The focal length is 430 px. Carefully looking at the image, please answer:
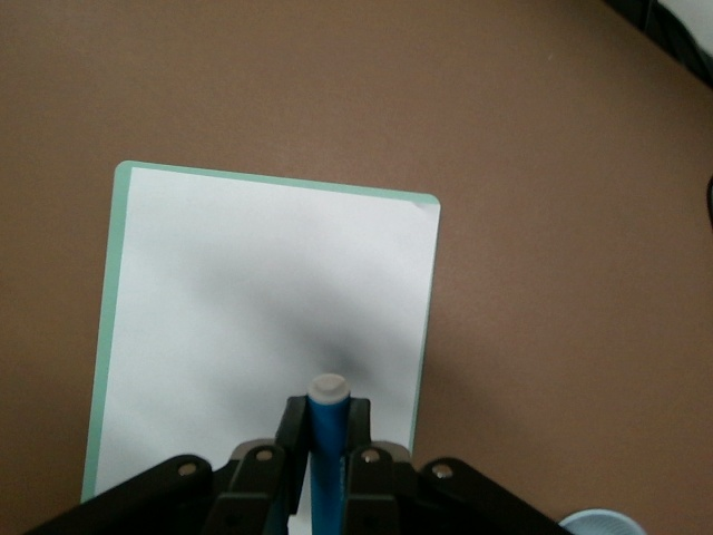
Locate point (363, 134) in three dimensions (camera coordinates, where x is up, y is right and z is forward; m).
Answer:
(0.092, 0.003, 0.294)

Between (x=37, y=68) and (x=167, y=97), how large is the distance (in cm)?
9.0

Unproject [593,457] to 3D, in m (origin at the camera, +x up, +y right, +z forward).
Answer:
(-0.131, 0.163, 0.298)

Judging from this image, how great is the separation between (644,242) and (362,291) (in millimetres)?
198

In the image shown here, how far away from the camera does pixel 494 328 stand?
296 millimetres

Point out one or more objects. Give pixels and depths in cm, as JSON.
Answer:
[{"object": "blue marker", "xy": [329, 447], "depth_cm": 15.6}]

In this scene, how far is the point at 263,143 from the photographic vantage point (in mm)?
293

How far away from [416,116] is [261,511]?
26.3 cm

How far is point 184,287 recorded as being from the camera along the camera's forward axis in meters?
0.292

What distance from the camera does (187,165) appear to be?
29.2 centimetres

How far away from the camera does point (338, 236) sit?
0.960 ft

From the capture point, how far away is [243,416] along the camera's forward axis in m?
0.294

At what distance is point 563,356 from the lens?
0.297 metres

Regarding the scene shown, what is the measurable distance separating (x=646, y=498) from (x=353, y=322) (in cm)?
23.9

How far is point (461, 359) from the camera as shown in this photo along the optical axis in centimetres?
29.6
